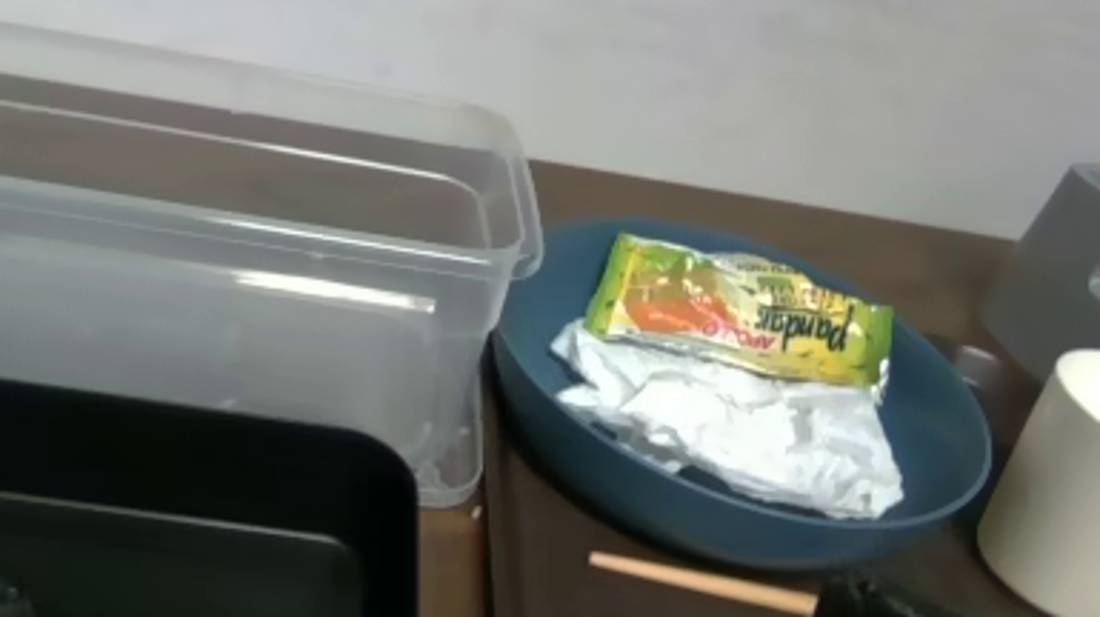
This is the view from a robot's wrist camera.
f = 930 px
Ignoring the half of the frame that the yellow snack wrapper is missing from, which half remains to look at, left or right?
right
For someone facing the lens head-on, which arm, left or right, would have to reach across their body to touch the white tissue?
right
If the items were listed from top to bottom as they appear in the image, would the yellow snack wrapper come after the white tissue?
no
